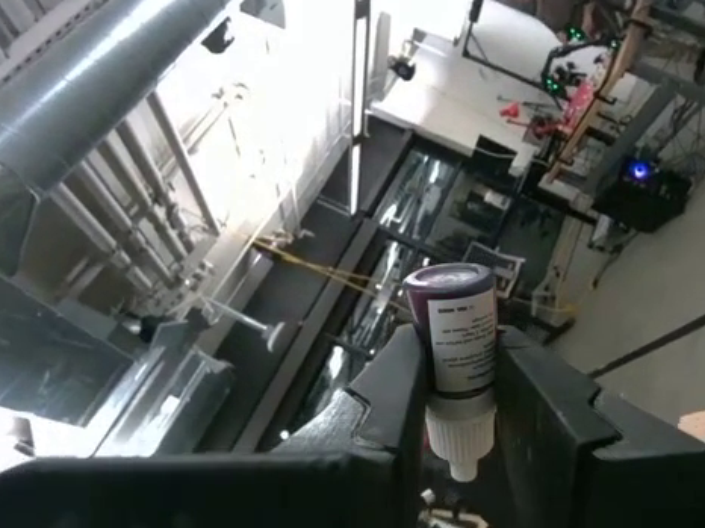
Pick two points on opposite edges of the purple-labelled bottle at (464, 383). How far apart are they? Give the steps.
Real size ≈ 4.6 cm
Opposite edges: (445, 263), (478, 466)
Size in the image = √((478 − 445)² + (466 − 263)²) = 206 px
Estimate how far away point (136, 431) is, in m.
3.105
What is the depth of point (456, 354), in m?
0.096
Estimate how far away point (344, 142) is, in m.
4.739
